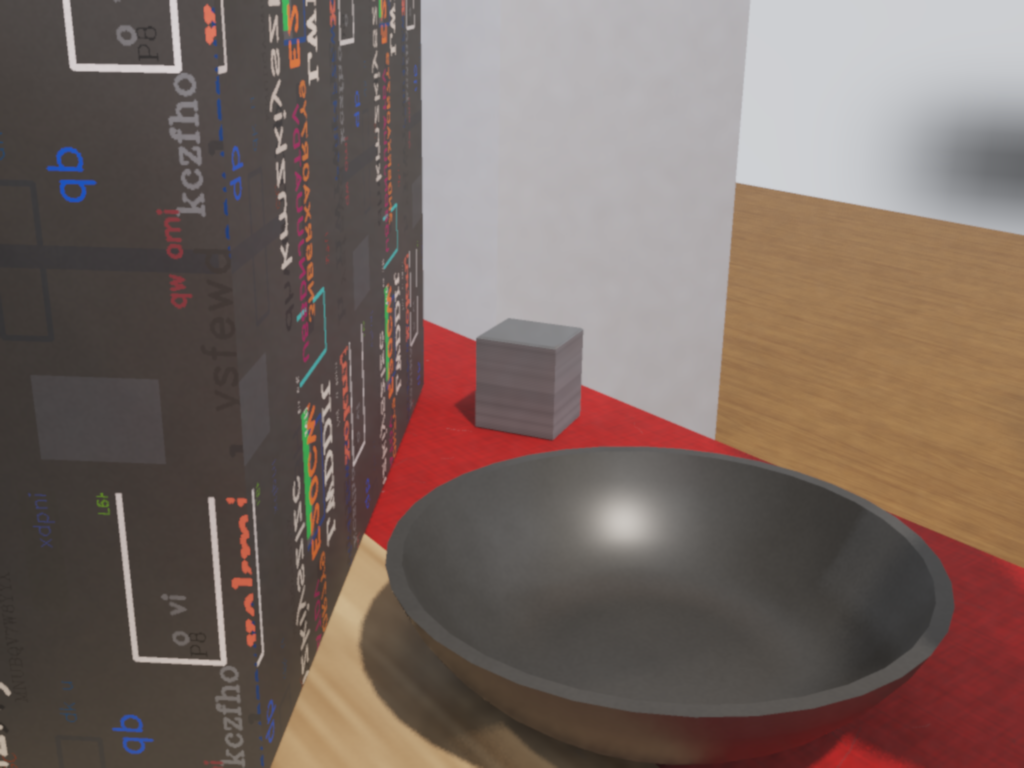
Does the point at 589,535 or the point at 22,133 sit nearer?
the point at 22,133

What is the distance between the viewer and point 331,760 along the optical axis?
0.634 feet

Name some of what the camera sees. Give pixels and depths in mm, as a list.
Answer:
- bowl [668,599]: 238 mm

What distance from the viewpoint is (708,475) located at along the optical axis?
251mm

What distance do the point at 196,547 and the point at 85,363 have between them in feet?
0.106

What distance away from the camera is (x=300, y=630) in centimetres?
20.8

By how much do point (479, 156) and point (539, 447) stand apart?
5.387 ft

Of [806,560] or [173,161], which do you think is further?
[806,560]

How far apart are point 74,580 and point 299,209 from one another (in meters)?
0.071

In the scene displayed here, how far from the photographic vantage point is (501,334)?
340 mm

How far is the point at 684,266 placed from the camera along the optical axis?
2.228 m

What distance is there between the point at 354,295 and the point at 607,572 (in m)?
0.081

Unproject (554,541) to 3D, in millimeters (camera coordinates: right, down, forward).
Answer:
(9, 34, 246)

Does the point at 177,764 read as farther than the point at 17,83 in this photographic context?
Yes

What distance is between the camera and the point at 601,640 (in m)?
0.223

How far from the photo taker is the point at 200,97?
15.1 centimetres

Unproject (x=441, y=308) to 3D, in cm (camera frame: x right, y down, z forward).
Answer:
(-13.0, -14.0, 210.7)

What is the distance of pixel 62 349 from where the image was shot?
0.164 metres
